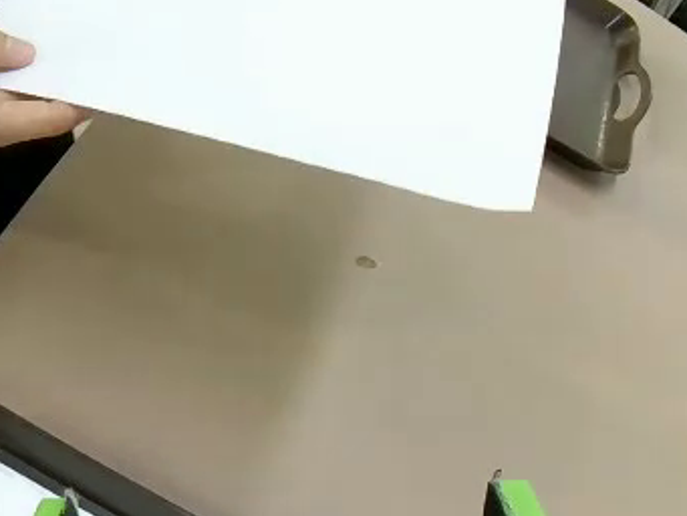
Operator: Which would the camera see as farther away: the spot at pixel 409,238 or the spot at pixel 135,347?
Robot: I'd go with the spot at pixel 409,238.
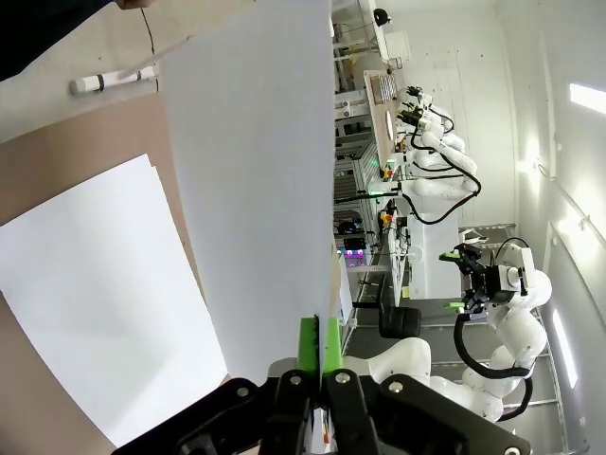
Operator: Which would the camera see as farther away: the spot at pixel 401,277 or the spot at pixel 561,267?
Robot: I'd go with the spot at pixel 561,267.
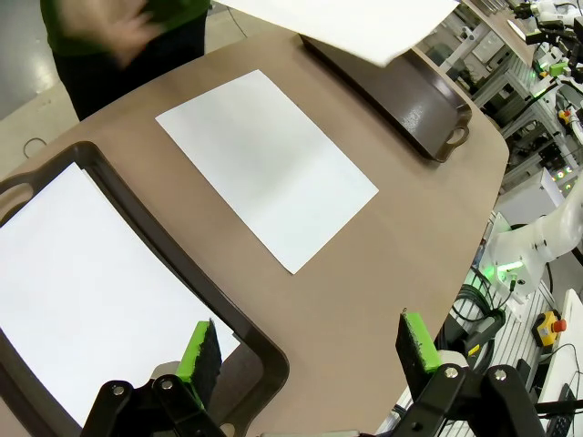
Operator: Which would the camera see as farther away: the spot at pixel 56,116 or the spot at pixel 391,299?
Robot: I'd go with the spot at pixel 56,116.
